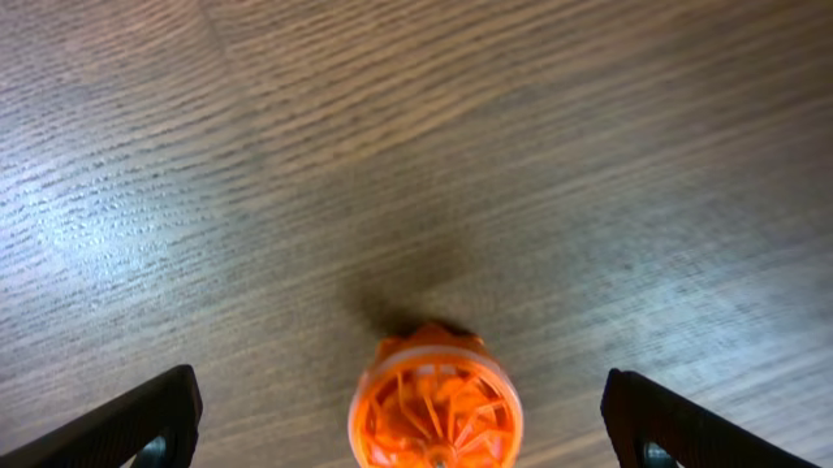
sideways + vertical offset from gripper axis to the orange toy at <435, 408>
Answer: Right 0.6 cm, down 2.3 cm.
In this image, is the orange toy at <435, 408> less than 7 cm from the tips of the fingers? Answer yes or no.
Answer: Yes.
